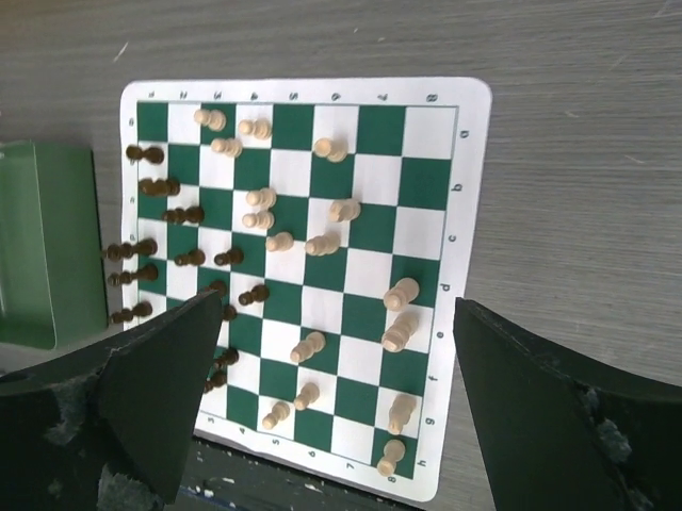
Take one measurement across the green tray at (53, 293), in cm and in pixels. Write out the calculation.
Actual size ≈ 20.2 cm
Edge pixels: (53, 144), (53, 347)
Size in the image = 347 - 144 = 203 px
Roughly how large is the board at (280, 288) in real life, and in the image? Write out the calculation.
Actual size ≈ 33.6 cm
Edge pixels: (259, 451), (309, 80)
Size in the image = √((309 - 259)² + (451 - 80)²) = 374 px
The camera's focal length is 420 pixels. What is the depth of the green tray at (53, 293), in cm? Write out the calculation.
Distance = focal length · actual size / size in the image = 420 · 20.2 / 203 = 41.8 cm
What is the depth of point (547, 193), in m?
0.282
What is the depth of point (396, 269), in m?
0.325
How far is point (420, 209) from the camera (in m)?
0.312
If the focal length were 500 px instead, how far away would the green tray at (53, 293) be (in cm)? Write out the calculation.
Distance = focal length · actual size / size in the image = 500 · 20.2 / 203 = 49.8 cm
